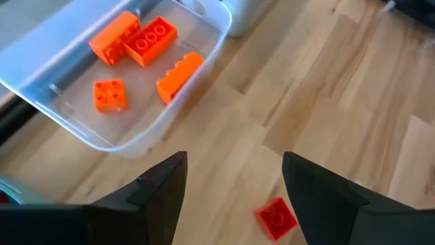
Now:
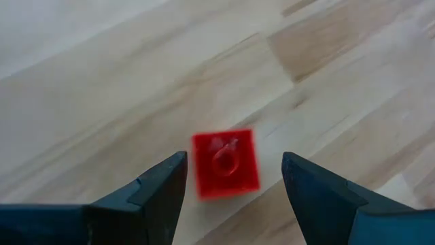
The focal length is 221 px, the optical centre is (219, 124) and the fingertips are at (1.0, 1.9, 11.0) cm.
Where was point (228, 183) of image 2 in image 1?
[281, 232]
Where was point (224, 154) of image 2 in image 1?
[275, 214]
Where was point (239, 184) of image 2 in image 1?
[286, 230]
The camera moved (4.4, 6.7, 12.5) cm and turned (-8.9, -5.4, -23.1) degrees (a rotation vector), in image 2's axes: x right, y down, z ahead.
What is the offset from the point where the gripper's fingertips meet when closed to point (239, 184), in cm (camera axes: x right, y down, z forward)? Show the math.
Match in image 1: (286, 230)
Lens distortion: small
With the camera's turn undone = (286, 230) rotated by (8.9, 5.4, 23.1) degrees = (265, 214)
Parallax in y = 214 - 184 = 30 px
Pixels from centre = 214 - 124 = 90 px
Depth = (focal length · move down - pixels from centre · move ahead) / parallax = (221 · 6.7 - 90 · 12.5) / 30 = (1480.7 - 1125) / 30 = 355.7 / 30 = 11.9 cm
Right of the camera = (x - centre x) · depth / focal length = (239 - 219) · 11.9 / 221 = 1.1 cm
Down from the camera = (y - centre y) · depth / focal length = (184 - 124) · 11.9 / 221 = 3.2 cm
From the fingertips = (right, down, depth) - fingertips = (1.1, 3.2, 11.9) - (1.0, 1.9, 11.0) = (0.1, 1.3, 0.9) cm
Is that point where the fingertips would close? maybe
